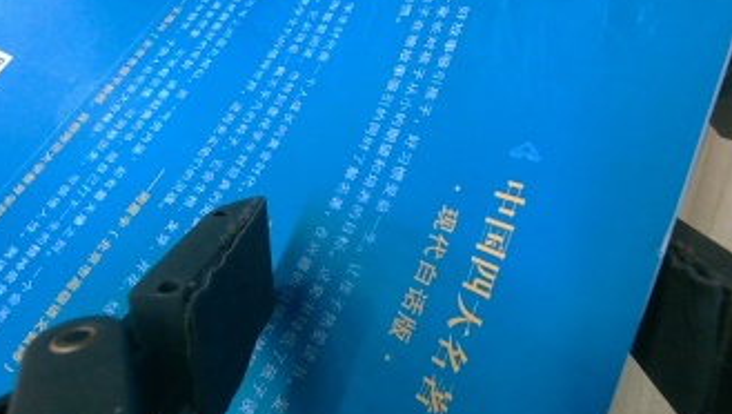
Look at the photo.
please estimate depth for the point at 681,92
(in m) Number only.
0.077
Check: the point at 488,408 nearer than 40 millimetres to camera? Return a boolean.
false
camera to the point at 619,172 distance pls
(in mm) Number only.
77
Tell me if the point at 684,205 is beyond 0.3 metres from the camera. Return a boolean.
false
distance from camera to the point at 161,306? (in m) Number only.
0.062
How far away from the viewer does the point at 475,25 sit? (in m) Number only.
0.098
